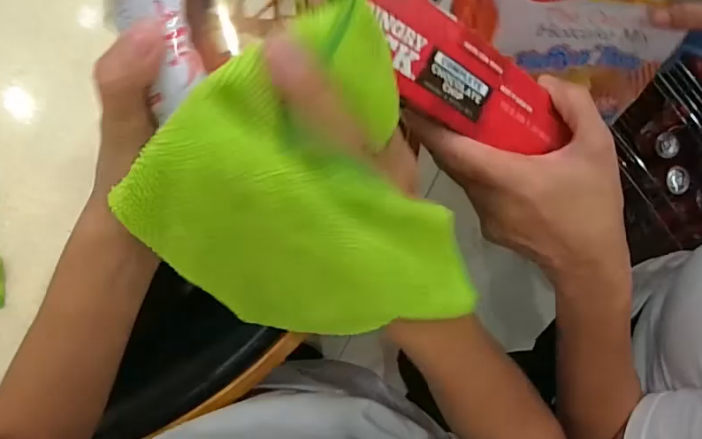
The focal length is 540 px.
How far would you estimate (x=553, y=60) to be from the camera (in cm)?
37.1

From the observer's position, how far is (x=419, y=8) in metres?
0.247

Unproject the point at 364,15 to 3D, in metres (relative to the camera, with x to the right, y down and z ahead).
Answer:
(0.007, -0.079, 0.202)

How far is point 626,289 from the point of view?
314mm

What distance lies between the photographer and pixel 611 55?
36.3cm

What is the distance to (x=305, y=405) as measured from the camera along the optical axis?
37.5 centimetres

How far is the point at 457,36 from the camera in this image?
0.844ft

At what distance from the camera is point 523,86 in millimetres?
280

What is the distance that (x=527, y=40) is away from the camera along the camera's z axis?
1.133 ft

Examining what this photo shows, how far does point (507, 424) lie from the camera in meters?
0.332

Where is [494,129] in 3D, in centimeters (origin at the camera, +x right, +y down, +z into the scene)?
(7.8, -4.6, 28.1)
